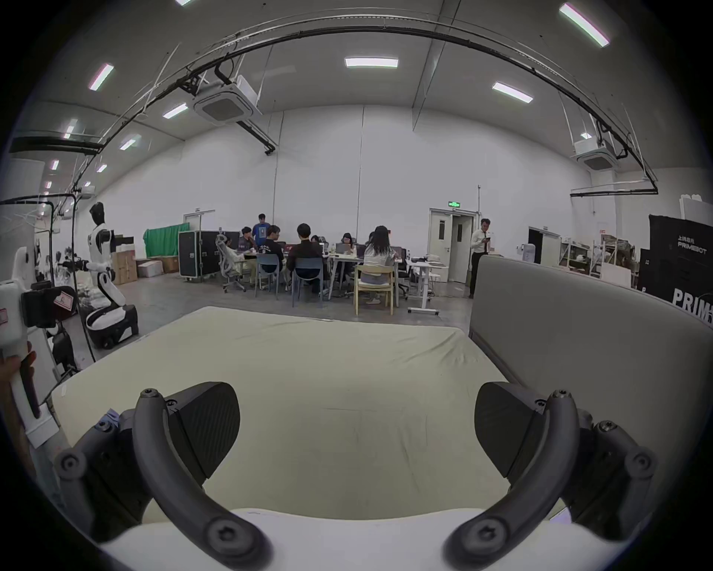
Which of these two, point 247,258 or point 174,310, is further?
point 247,258

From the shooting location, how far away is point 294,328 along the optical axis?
1.255m

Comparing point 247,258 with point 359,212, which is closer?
point 247,258

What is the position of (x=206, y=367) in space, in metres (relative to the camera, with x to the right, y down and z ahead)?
(-0.657, 0.357, 0.735)

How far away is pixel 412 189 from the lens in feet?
18.080

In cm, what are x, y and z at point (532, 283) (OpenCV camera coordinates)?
(70.6, -1.2, 65.5)

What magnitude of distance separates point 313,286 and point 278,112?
6.109 metres

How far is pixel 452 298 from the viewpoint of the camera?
4321 mm

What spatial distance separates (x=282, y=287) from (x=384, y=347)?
148.13 inches

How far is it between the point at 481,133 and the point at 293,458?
8.173 meters

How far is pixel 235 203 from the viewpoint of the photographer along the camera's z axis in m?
5.892

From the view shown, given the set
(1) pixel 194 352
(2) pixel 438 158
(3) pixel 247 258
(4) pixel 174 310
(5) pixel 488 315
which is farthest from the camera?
(2) pixel 438 158

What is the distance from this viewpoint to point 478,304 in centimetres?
114.9

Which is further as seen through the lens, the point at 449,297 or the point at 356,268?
the point at 449,297

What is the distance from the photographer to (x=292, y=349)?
99.1 centimetres

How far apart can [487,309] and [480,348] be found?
230mm

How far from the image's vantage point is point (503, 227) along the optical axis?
5520 mm

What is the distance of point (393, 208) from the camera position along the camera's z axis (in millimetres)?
5666

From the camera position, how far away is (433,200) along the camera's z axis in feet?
18.148

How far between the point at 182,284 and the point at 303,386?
215.37 inches

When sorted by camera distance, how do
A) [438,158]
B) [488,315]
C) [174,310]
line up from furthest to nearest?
[438,158] → [174,310] → [488,315]

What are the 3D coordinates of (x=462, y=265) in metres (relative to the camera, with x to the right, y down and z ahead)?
(3.365, -0.657, 6.122)

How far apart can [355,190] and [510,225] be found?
16.626ft
